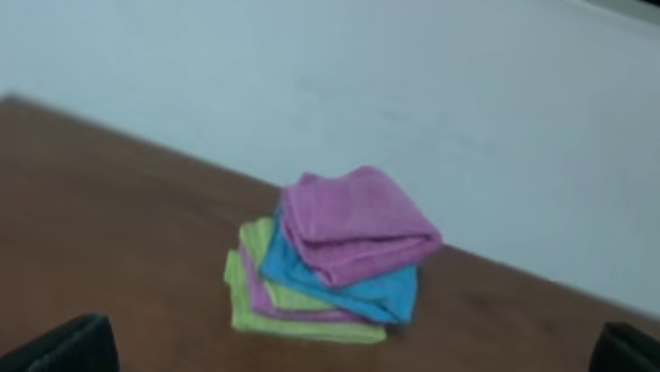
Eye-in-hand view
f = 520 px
Question: What's the depth to the point at [353, 42]?
Answer: Close to 68.1 cm.

Question: Tell me the distance from the viewpoint to the point at [569, 328].
Answer: It's 66.1 cm away.

Question: Give me the depth of the point at [420, 288].
Answer: Depth: 65.1 cm.

